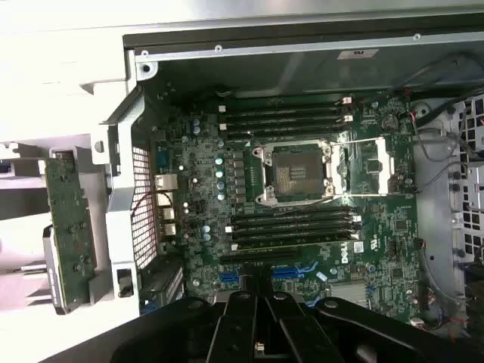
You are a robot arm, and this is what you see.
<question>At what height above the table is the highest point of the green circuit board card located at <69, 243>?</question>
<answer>77 millimetres</answer>
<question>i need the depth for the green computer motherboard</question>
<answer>354 millimetres</answer>
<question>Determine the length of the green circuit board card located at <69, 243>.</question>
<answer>156 millimetres</answer>
